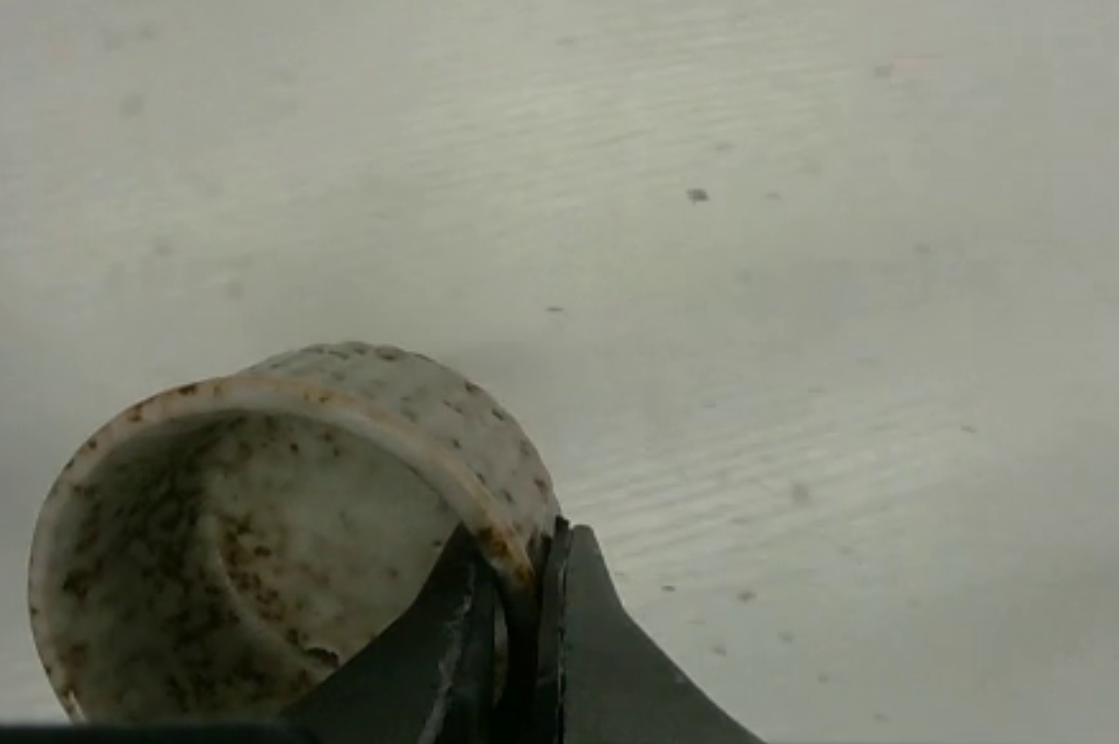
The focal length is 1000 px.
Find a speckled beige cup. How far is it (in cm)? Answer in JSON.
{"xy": [253, 518], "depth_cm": 16.7}
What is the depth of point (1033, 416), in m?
0.259
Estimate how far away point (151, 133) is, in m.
0.221
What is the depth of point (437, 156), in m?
0.230
